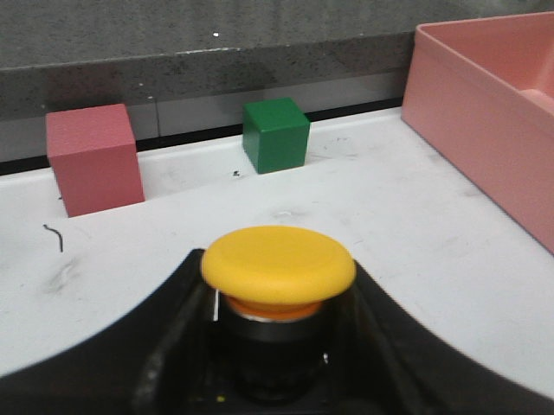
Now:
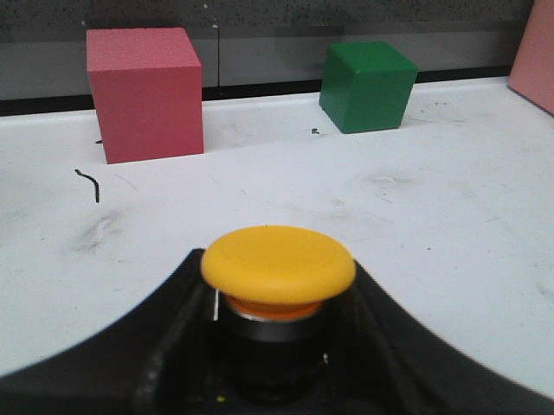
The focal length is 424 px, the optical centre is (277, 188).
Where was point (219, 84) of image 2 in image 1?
[160, 135]
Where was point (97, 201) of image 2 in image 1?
[61, 251]
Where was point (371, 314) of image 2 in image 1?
on the gripper
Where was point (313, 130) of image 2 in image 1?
[235, 173]
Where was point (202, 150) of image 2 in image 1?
[143, 199]
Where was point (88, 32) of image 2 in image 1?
[47, 116]
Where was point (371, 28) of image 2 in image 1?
[281, 84]
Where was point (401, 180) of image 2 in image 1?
[297, 214]
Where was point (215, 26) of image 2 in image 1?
[150, 97]
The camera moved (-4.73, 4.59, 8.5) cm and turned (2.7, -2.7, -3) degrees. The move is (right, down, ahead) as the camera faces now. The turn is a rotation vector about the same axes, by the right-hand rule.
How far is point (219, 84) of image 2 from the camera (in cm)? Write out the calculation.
In image 1: (160, 135)
Lens distortion: small
Without the rotation = (160, 135) rotated by (-2.7, 2.7, 3) degrees = (184, 150)
Disparity in y = 150 - 84 = 66 px
Pixels from centre = 150 - 188 = -38 px
Depth = (focal length * move down - pixels from centre * move ahead) / disparity = (424 * 4.59 - (-38) * 8.5) / 66 = (1946.16 - (-323)) / 66 = 2269.16 / 66 = 34.4 cm
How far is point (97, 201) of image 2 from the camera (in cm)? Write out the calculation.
In image 1: (61, 251)
Lens distortion: small
Without the rotation = (61, 251) rotated by (-2.7, 2.7, 3) degrees = (81, 259)
Disparity in y = 259 - 201 = 58 px
Pixels from centre = 259 - 188 = 71 px
Depth = (focal length * move down - pixels from centre * move ahead) / disparity = (424 * 4.59 - 71 * 8.5) / 58 = (1946.16 - 603.5) / 58 = 1342.66 / 58 = 23.1 cm
